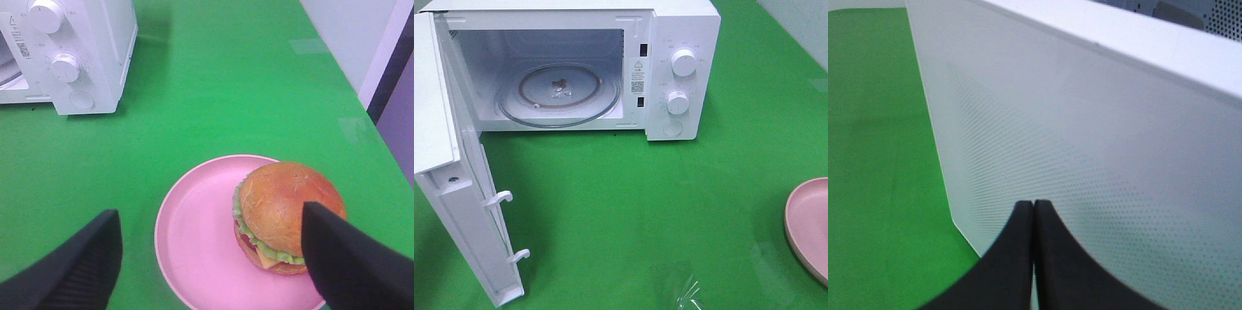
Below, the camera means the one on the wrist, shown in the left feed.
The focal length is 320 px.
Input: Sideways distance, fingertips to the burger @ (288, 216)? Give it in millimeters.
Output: 78 mm to the right
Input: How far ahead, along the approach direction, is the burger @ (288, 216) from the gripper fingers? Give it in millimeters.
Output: ~155 mm
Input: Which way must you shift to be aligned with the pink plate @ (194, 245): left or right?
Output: left
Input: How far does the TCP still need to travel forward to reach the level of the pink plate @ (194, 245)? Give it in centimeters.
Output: ~21.3 cm
